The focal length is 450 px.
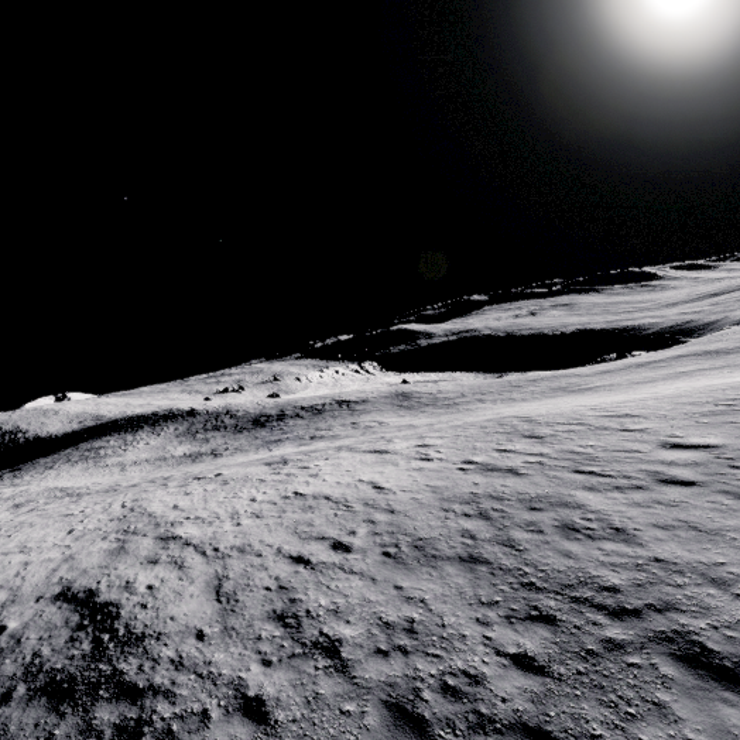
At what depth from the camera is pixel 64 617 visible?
1032cm

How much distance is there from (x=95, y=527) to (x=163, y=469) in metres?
35.5

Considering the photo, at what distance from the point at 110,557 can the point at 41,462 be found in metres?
69.0

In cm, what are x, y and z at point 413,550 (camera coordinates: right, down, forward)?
(99, 416, 1081)

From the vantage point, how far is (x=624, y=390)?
3711 cm

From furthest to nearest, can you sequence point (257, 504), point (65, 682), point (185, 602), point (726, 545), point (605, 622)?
point (257, 504) > point (185, 602) > point (726, 545) > point (65, 682) > point (605, 622)

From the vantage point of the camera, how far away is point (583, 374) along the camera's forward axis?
5653 cm

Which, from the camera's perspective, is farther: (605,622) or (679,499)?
(679,499)

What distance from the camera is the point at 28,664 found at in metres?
8.93

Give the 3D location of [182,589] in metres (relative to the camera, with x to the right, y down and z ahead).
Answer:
(-4.31, 5.03, 10.72)

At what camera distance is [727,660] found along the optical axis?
648 centimetres

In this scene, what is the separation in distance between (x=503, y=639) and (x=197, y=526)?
10.2 meters

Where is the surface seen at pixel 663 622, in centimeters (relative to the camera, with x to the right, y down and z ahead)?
(456, 391, 735)

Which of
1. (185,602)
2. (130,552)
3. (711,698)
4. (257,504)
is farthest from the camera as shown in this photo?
(257,504)

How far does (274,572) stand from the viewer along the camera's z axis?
426 inches

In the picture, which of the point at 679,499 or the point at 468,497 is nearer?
the point at 679,499

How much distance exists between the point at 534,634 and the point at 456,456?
9.98 metres

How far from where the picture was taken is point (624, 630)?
733 centimetres

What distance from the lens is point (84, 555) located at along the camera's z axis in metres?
13.5

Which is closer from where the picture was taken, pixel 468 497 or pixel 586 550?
pixel 586 550

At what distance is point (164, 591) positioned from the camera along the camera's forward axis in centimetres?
1078

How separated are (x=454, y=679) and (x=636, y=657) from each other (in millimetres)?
2631

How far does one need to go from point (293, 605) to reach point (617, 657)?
579 centimetres
